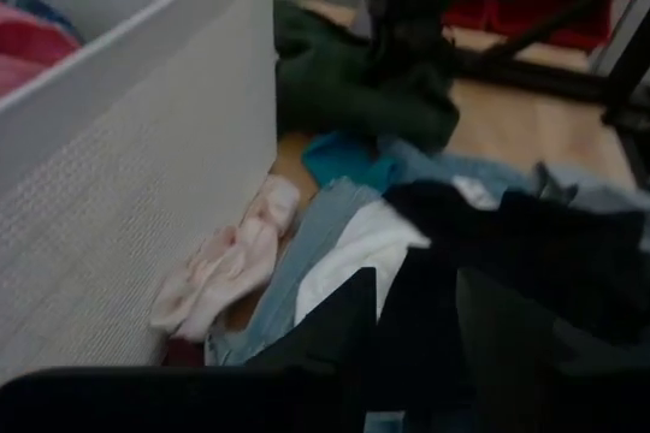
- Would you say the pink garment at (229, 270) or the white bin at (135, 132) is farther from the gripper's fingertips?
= pink garment
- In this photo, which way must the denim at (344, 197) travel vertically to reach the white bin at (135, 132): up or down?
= up
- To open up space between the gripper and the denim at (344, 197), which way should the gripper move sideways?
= right
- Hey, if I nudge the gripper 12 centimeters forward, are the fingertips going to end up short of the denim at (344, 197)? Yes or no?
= yes
